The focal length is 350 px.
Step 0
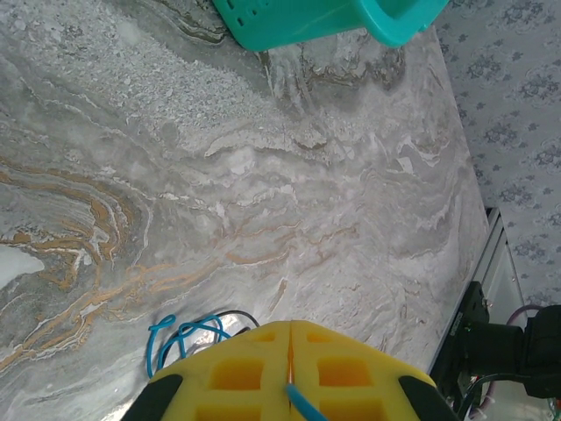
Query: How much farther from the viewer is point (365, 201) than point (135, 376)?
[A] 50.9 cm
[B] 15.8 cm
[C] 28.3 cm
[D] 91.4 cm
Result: [B] 15.8 cm
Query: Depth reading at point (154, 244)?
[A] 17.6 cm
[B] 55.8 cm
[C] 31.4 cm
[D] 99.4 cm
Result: [A] 17.6 cm
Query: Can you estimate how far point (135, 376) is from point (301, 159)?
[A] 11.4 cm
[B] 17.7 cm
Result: [B] 17.7 cm
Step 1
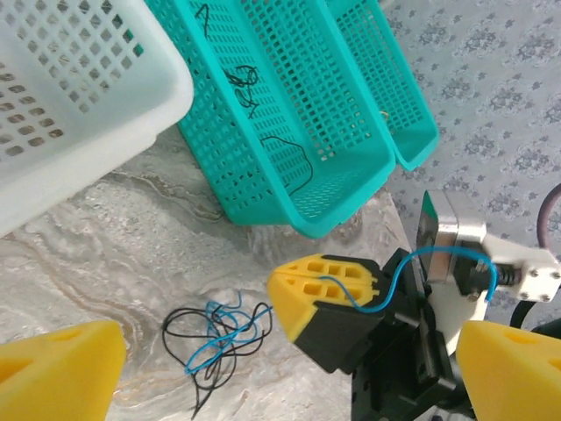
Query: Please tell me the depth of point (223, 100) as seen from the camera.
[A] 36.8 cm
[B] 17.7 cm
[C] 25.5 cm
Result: [C] 25.5 cm
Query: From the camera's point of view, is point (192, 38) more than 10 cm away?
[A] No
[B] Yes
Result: [B] Yes
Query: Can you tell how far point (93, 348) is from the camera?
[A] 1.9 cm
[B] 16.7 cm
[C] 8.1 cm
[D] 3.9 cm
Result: [C] 8.1 cm
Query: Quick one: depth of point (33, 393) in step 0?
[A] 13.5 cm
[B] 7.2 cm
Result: [A] 13.5 cm
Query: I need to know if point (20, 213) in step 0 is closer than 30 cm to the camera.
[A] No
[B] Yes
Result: [B] Yes
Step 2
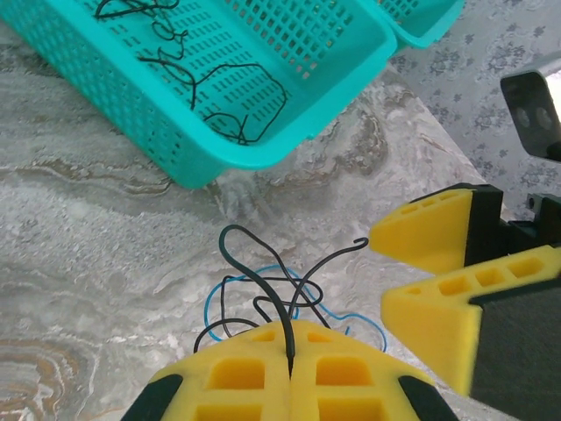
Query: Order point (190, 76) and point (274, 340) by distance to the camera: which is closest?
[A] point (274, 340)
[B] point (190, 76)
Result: [A] point (274, 340)
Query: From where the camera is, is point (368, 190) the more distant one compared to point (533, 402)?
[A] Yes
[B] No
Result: [A] Yes
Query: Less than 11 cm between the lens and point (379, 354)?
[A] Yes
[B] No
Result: [A] Yes
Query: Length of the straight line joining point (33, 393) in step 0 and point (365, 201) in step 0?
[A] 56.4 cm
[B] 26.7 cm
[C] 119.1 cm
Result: [B] 26.7 cm
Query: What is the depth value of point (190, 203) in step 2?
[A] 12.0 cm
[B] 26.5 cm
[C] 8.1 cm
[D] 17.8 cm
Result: [B] 26.5 cm
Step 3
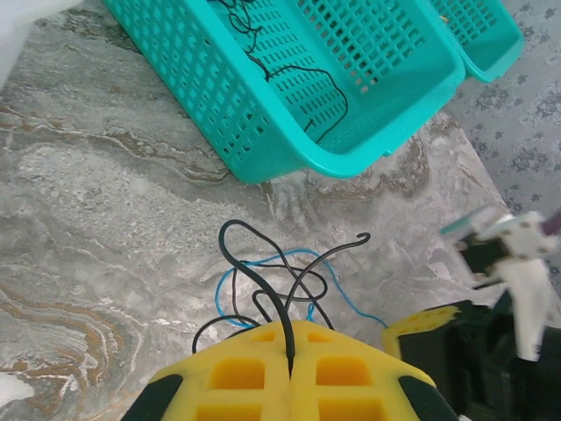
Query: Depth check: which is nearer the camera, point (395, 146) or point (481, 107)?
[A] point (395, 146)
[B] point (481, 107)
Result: [A] point (395, 146)
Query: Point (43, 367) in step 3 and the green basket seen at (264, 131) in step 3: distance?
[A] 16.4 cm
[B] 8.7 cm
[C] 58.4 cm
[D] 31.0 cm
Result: [A] 16.4 cm
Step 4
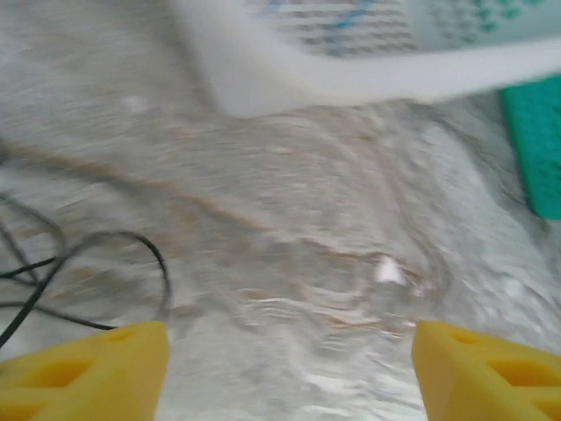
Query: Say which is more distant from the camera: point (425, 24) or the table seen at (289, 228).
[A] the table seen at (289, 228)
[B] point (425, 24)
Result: [B] point (425, 24)
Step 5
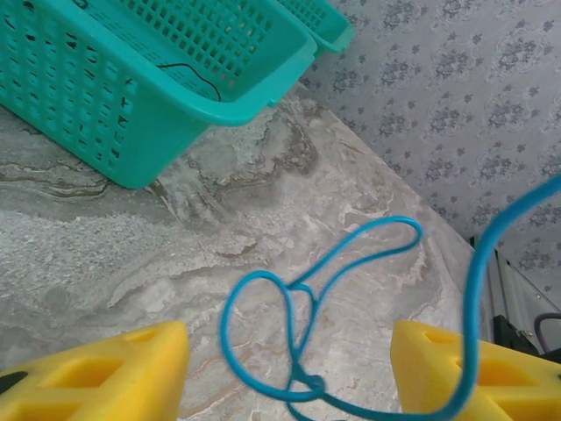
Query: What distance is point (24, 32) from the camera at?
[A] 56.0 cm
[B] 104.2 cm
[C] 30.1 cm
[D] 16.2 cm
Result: [D] 16.2 cm
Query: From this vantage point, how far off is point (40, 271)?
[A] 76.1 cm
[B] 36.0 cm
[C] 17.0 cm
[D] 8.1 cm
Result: [C] 17.0 cm
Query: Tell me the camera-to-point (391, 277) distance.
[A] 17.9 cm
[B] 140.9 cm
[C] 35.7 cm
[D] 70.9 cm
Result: [C] 35.7 cm
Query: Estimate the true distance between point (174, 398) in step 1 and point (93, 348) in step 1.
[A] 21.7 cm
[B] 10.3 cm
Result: [A] 21.7 cm
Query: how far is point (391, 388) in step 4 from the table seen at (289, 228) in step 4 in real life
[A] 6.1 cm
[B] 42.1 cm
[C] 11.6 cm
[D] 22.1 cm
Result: [C] 11.6 cm
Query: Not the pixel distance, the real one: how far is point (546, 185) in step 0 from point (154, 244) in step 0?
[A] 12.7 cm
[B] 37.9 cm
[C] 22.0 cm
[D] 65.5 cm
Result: [D] 65.5 cm
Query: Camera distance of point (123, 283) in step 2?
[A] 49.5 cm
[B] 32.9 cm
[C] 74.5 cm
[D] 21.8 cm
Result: [D] 21.8 cm
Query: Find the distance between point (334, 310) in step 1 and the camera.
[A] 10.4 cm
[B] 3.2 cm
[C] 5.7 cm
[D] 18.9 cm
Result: [D] 18.9 cm
